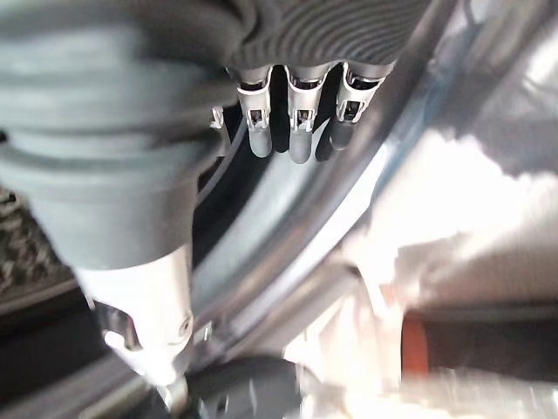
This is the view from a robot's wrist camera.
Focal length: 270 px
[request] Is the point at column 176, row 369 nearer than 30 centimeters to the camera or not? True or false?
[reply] True
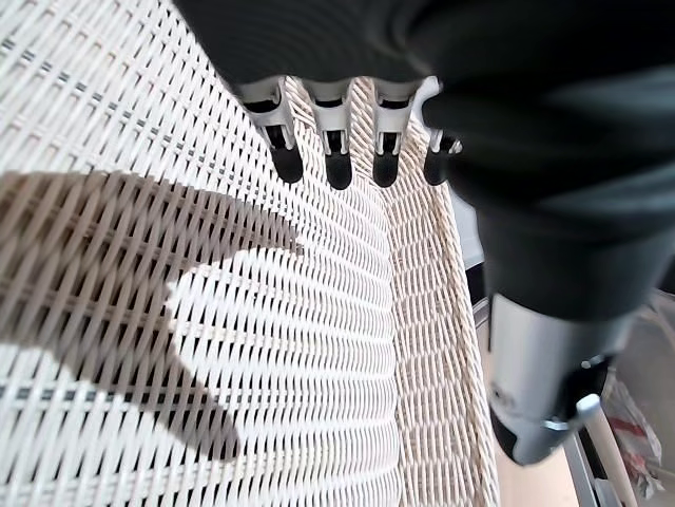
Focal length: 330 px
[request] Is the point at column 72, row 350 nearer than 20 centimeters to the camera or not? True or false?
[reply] True
